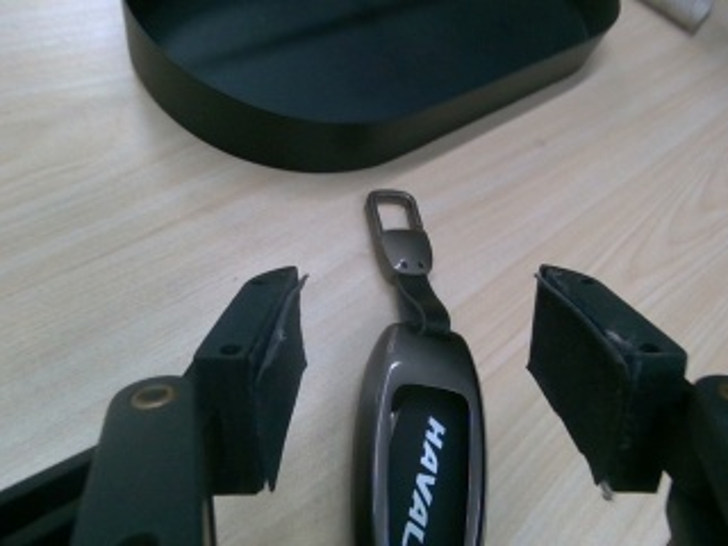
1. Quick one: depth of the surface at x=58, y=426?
Along the camera's viewing axis, the surface at x=58, y=426 is 13.9 centimetres out.
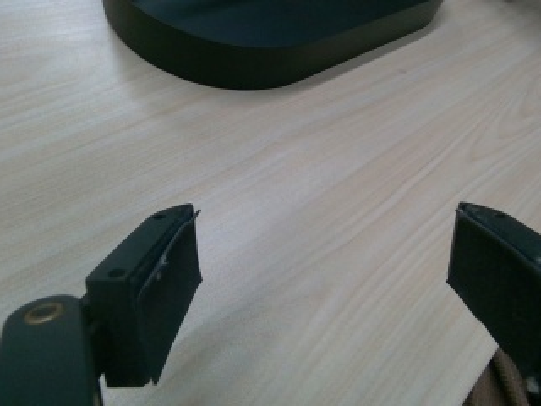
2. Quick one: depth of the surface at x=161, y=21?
Along the camera's viewing axis, the surface at x=161, y=21 is 18.5 centimetres out.
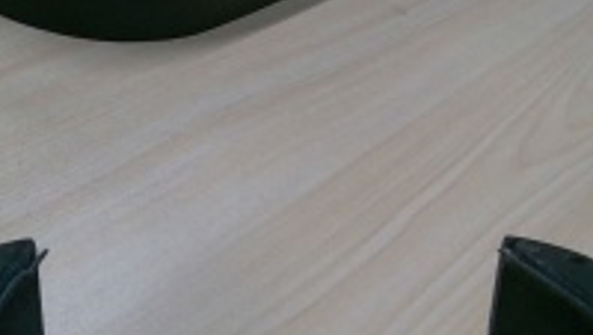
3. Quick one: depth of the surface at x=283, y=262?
Along the camera's viewing axis, the surface at x=283, y=262 is 18.4 centimetres out.
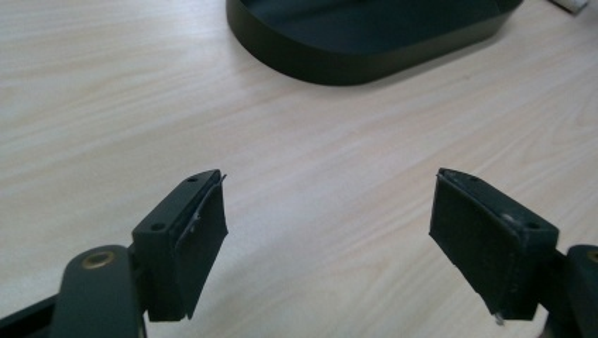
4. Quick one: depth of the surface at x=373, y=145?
Along the camera's viewing axis, the surface at x=373, y=145 is 19.8 centimetres out.
